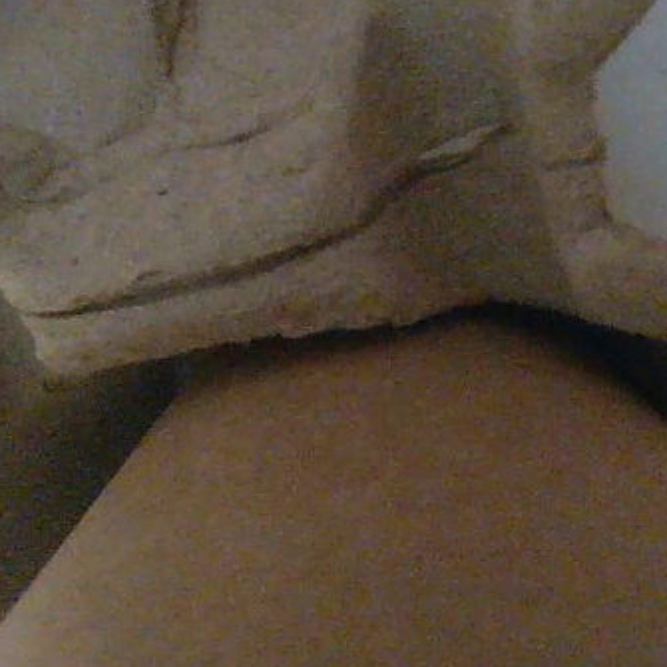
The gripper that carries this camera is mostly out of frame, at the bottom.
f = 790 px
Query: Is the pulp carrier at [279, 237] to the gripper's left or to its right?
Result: left
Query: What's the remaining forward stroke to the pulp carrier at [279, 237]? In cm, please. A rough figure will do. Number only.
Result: 1
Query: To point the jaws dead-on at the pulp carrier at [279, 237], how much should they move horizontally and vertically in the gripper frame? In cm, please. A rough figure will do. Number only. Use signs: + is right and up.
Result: (-1, 5)
